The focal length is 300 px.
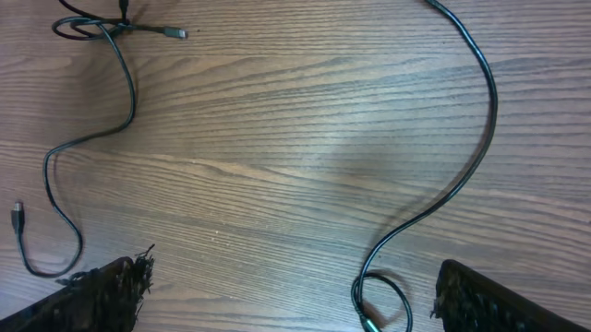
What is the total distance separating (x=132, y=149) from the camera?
1.254ft

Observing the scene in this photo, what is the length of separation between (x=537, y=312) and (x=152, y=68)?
405 millimetres

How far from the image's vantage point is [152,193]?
1.241ft

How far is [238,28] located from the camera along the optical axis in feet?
1.09

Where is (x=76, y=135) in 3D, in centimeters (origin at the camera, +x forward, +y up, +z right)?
(40.8, 4.1, -29.8)

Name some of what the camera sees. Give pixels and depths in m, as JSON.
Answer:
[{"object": "plug", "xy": [17, 217], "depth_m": 0.443}, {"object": "small knot", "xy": [92, 27], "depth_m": 0.387}]

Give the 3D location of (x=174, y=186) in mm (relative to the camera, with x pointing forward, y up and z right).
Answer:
(368, -27, -146)

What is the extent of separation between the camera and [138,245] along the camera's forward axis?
39.0cm

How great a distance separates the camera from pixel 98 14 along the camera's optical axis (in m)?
0.38

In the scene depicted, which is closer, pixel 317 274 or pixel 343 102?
pixel 343 102

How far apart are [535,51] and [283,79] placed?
230mm

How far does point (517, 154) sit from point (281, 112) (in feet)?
0.74

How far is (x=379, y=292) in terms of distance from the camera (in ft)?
1.01

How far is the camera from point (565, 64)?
0.25m

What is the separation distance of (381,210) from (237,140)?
0.570 ft

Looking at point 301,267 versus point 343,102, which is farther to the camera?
point 301,267

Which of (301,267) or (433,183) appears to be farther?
(301,267)

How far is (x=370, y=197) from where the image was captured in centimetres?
30.4
